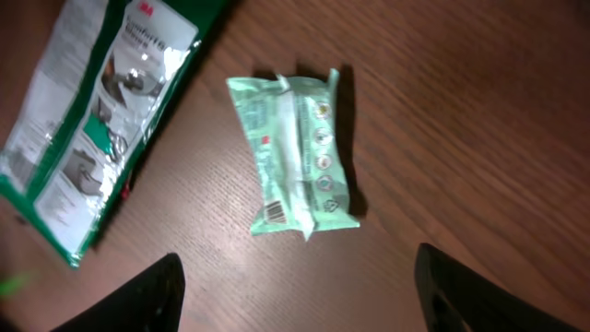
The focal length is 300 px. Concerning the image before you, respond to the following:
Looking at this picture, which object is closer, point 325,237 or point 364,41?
point 364,41

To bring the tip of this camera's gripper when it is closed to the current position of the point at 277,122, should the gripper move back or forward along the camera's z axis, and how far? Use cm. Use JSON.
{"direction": "forward", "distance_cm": 11.4}

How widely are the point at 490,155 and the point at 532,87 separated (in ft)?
0.170

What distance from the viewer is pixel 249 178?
257 millimetres

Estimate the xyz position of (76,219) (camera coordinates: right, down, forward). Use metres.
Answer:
(-0.204, 0.052, 0.279)

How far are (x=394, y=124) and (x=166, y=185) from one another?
0.206 metres

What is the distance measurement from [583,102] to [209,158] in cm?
27.5

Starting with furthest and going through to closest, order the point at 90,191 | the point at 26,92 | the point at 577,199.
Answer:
the point at 26,92
the point at 90,191
the point at 577,199

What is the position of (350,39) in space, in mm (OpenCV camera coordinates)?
(43, -93, 220)

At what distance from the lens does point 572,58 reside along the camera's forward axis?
194 mm

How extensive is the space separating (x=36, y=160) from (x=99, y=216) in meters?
0.085

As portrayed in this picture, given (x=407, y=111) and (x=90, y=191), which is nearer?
(x=407, y=111)

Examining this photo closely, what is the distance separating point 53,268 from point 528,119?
1.535ft

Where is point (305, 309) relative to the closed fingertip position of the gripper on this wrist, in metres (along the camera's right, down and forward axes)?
(0.012, 0.096, 0.174)

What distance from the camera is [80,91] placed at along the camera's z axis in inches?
10.26

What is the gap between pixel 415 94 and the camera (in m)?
0.218

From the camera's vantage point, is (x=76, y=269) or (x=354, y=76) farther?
(x=76, y=269)

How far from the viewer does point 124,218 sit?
11.55 inches

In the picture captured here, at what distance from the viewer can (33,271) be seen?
333 millimetres

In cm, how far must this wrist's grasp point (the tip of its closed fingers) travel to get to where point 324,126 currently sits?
13.1

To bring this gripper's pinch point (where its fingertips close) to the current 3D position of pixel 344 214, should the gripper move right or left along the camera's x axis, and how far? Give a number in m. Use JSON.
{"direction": "right", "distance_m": 0.039}

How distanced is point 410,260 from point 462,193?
6.7cm

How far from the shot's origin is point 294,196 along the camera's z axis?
22.0 centimetres

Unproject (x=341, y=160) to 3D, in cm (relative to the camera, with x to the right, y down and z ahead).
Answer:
(3.9, -0.3, 23.8)

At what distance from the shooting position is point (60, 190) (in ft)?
0.913

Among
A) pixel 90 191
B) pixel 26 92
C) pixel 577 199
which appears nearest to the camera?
pixel 577 199

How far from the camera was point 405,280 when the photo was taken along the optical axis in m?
0.245
